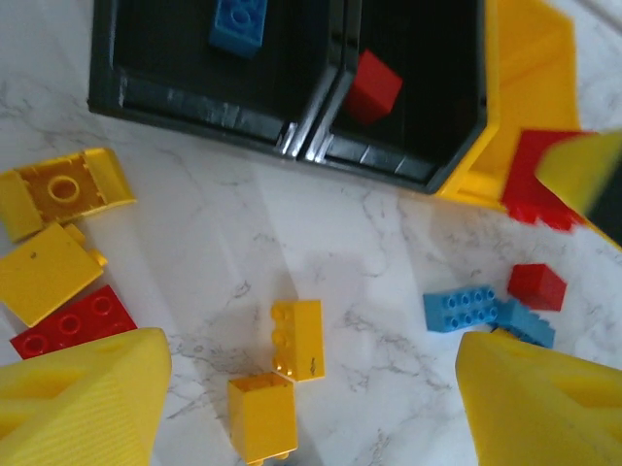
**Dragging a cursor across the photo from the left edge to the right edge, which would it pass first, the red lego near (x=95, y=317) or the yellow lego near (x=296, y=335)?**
The red lego

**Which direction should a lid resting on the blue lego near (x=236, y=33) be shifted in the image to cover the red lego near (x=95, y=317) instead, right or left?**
Left

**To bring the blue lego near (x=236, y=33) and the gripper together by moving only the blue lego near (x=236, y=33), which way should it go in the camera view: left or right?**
Right

